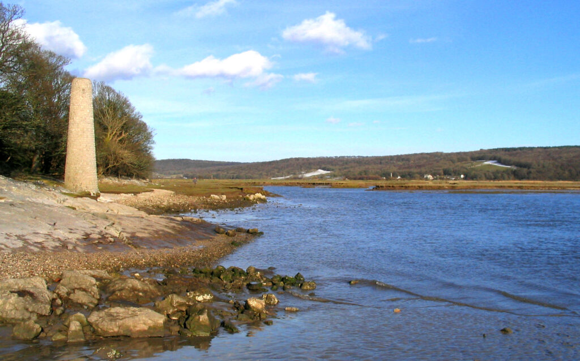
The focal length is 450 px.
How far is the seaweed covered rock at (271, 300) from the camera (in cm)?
1024.2
